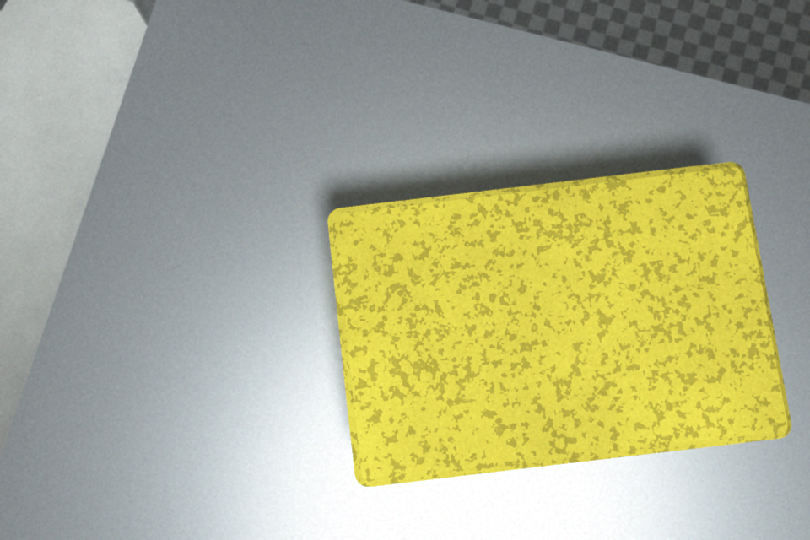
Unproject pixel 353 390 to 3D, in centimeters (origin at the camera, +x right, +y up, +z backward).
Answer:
(-1.3, -3.0, -18.3)

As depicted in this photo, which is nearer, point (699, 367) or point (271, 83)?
point (699, 367)

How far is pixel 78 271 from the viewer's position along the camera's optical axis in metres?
0.223

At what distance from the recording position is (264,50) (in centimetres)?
23.2

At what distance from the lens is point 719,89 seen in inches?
8.97

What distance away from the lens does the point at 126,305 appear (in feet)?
0.726

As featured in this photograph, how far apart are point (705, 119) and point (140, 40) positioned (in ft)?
2.256

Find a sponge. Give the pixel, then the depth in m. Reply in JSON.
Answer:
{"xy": [554, 325], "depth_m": 0.184}

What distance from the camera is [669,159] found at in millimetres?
225

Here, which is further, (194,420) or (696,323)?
(194,420)

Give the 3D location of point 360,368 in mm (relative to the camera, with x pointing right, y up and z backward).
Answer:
(-11, -25, -183)

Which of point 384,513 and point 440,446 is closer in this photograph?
point 440,446

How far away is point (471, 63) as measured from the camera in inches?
9.06

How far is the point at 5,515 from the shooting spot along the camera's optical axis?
0.700 ft

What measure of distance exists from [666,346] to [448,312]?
0.055 metres

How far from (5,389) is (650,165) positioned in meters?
0.702

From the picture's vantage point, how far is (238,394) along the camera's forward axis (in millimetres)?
217

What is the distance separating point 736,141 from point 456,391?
121mm
